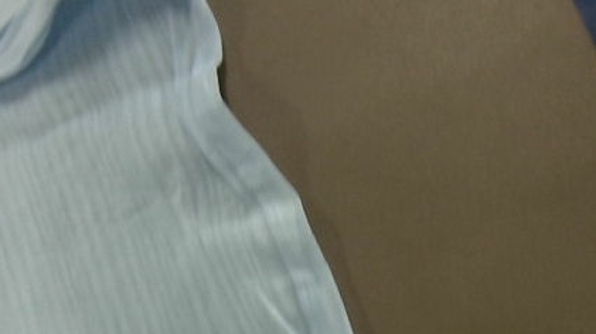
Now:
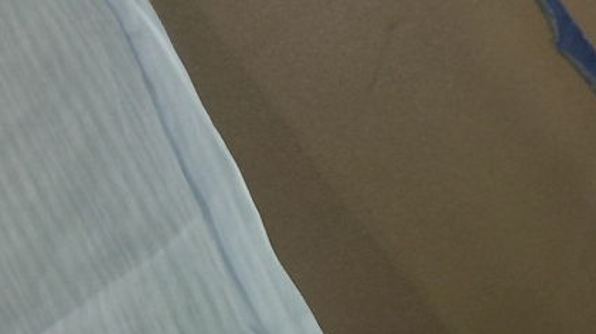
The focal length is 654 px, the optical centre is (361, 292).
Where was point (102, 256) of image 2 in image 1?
out of view
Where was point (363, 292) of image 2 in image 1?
out of view
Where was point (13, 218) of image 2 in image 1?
out of view
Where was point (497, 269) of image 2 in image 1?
out of view
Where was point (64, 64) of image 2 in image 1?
out of view
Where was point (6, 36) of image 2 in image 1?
out of view
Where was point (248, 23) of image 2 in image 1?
out of view
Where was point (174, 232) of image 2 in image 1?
out of view
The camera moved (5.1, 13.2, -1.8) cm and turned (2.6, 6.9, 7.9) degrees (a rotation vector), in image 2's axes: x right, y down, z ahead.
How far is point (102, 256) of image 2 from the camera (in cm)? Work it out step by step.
Same point in image 1: out of view, so can't triangulate
Depth by eye ≈ 20.8 cm
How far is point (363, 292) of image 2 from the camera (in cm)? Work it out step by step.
Same point in image 1: out of view, so can't triangulate
Depth by eye ≈ 19.7 cm
